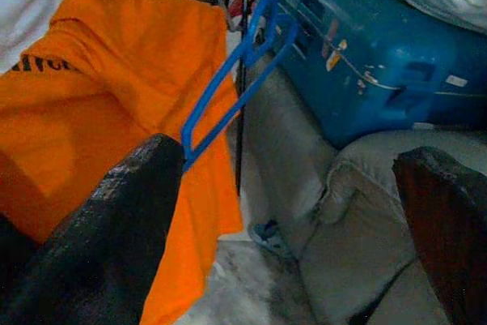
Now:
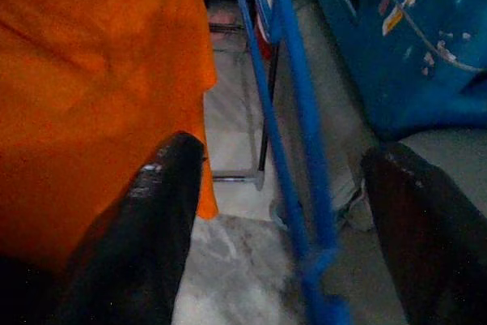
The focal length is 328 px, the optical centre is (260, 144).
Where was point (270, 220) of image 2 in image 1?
[250, 239]
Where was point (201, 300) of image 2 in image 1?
[195, 318]
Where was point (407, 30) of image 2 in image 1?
[344, 66]
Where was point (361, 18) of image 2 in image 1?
[309, 60]
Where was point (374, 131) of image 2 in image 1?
[331, 142]
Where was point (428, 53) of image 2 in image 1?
[360, 80]
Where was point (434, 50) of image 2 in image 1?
[363, 78]
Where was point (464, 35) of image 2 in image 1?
[380, 66]
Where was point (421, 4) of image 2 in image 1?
[350, 48]
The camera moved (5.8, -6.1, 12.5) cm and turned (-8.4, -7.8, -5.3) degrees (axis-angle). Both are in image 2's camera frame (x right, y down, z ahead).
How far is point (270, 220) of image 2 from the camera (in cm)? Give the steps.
Match in image 1: (250, 239)
Lens distortion: small
Without the rotation = (250, 239) rotated by (8.4, 7.8, 5.3) degrees = (288, 190)
Shift in y = 190 - 220 = -30 px
Pixels from centre = 190 - 144 = 46 px
Depth = (focal length * move down - pixels from centre * move ahead) / shift = (328 * (-6.1) - 46 * 12.5) / (-30) = (-2000.8 - 575) / (-30) = -2575.8 / (-30) = 85.9 cm
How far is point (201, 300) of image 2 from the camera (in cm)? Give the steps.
Match in image 1: (195, 318)
Lens distortion: small
Without the rotation = (195, 318) rotated by (8.4, 7.8, 5.3) degrees = (231, 254)
Shift in y = 254 - 300 = -46 px
Pixels from centre = 254 - 144 = 110 px
Depth = (focal length * move down - pixels from centre * move ahead) / shift = (328 * (-6.1) - 110 * 12.5) / (-46) = (-2000.8 - 1375) / (-46) = -3375.8 / (-46) = 73.4 cm
